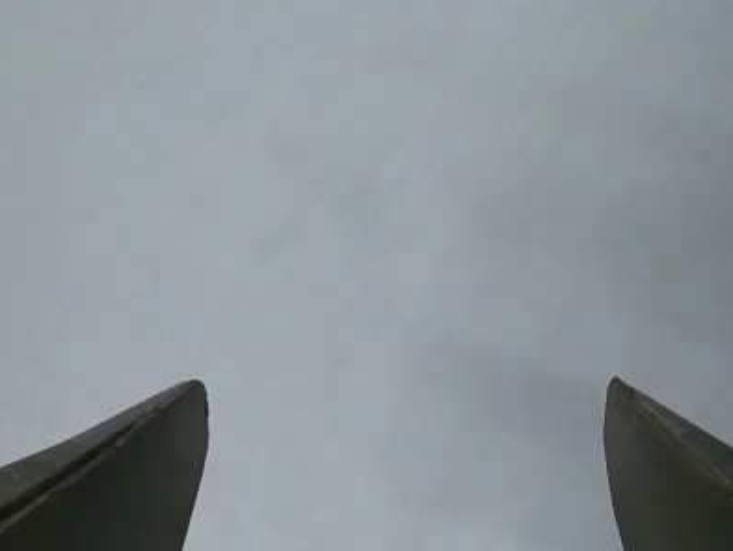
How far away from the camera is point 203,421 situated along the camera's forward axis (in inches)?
5.98

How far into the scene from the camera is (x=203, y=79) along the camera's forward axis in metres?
0.270

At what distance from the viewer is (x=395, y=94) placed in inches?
9.99

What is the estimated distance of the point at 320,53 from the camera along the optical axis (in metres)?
0.258

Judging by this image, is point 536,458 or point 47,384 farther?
point 47,384

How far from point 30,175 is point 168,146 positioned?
59 millimetres

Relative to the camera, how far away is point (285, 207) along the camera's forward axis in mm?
269

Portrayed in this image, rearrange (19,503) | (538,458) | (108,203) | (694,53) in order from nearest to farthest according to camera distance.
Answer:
(19,503)
(694,53)
(538,458)
(108,203)

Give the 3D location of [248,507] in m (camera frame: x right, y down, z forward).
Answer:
(-0.047, 0.092, 0.291)

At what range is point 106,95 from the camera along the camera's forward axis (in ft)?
0.918

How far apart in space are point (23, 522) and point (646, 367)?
0.210 m

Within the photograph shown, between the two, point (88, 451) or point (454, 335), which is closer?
point (88, 451)

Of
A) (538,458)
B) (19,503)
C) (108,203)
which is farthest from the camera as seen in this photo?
(108,203)

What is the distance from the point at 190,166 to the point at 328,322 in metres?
0.076

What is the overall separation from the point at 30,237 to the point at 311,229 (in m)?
0.114

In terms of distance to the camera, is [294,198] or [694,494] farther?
[294,198]

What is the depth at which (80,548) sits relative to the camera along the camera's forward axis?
0.098 metres

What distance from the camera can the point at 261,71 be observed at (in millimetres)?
264

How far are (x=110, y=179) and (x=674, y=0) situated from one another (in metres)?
0.208

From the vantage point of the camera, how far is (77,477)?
0.320 feet

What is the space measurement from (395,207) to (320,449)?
0.097 meters

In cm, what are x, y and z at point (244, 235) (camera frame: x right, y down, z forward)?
(-4.4, -1.4, 27.5)

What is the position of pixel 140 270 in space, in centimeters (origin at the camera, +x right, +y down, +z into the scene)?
(-8.6, -0.1, 28.7)
